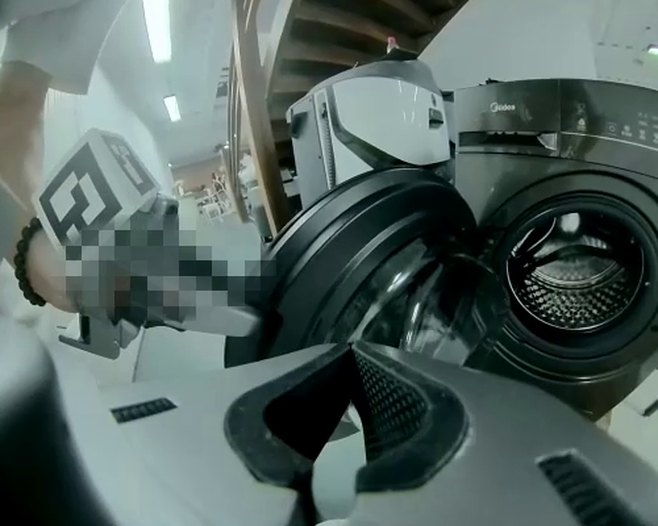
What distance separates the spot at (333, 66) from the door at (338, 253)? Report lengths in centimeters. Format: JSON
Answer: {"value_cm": 170.8}
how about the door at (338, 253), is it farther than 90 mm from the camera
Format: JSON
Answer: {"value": true}
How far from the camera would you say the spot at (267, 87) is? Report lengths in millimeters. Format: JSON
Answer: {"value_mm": 1067}
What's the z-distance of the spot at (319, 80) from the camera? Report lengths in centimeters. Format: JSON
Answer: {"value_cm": 122.1}
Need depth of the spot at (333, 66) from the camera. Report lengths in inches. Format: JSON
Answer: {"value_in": 42.3}
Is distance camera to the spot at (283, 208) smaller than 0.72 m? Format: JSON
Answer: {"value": false}
